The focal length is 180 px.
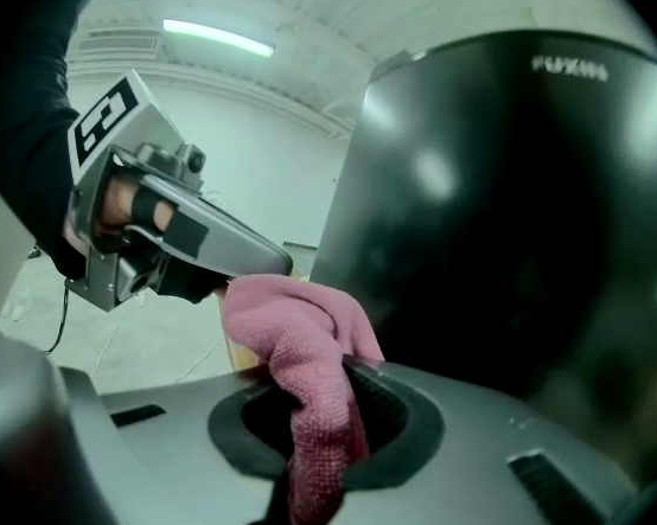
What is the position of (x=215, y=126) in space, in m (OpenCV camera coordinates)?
(-1.702, -2.090, 2.078)

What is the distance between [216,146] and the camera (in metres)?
2.213

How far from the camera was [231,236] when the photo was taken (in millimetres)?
95

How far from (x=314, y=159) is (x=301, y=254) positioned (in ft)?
5.967

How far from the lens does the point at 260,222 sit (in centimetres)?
303.4

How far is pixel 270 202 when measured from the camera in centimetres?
300.9

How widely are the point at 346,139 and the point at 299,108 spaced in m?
1.101

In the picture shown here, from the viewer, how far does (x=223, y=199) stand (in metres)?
2.567

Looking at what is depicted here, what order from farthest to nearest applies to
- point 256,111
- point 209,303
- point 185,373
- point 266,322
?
point 256,111, point 209,303, point 185,373, point 266,322

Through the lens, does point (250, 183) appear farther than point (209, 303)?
Yes

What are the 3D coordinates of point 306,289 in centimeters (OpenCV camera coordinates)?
(-1.2, 1.4, 9.4)

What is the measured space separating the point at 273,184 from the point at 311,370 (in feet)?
10.860

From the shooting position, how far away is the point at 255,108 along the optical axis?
2.256 meters

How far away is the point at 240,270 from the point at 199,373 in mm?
1192

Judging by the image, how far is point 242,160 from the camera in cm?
250.0

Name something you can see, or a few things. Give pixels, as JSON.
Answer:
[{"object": "cloth", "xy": [306, 325]}]

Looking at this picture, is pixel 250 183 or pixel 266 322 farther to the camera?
pixel 250 183

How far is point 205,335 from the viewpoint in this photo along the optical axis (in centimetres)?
110.5
